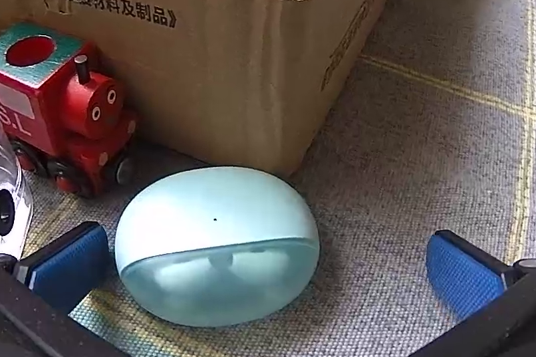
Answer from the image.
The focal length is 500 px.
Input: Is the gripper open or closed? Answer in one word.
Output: Open
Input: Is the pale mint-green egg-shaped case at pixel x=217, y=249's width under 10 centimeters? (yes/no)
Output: Yes.
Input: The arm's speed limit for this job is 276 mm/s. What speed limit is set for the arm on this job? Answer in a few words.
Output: 276 mm/s
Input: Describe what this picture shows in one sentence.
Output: A gripper with blue pads is positioned around a pale mint-green rounded case on a grey woven surface, with a red toy train and a cardboard box behind it.
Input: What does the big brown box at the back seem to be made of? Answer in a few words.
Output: Cardboard
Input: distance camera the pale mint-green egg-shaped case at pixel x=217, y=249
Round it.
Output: 11 centimeters.
